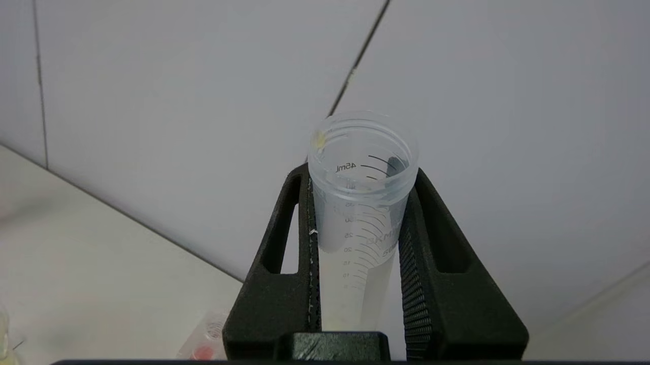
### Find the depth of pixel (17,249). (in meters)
0.450 meters

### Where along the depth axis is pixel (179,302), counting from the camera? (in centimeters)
48.7 centimeters

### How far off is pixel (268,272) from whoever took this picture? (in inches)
4.4 inches

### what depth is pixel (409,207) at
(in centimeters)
14.0 centimeters

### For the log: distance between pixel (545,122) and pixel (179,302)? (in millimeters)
522 millimeters

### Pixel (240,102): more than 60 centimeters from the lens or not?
No

